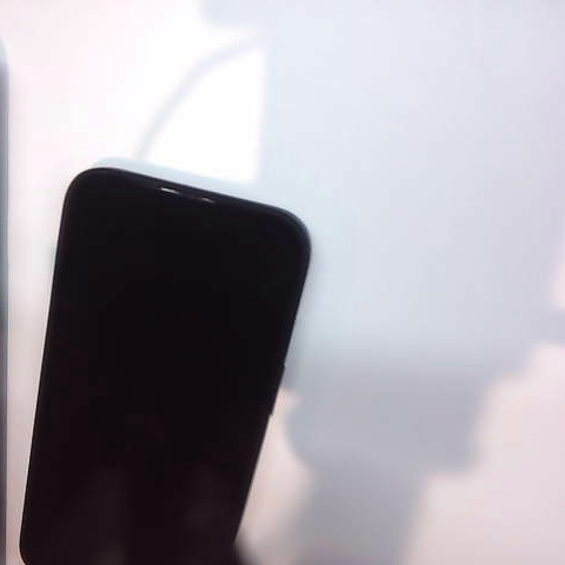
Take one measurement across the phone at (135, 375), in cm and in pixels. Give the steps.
Real size ≈ 8.4 cm
Endpoints: (43, 363), (276, 394)
Size in pixels = √((276 - 43)² + (394 - 363)²) = 235 px
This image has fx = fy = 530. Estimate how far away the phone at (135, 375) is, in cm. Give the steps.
Distance from the camera = focal length × real size / size in pixels = 530 × 8.4 / 235 = 18.9 cm
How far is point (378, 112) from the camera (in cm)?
15.6
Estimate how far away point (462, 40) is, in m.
0.147
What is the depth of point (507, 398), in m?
0.165
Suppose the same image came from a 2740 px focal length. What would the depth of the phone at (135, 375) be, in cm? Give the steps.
Distance from the camera = focal length × real size / size in pixels = 2740 × 8.4 / 235 = 97.9 cm
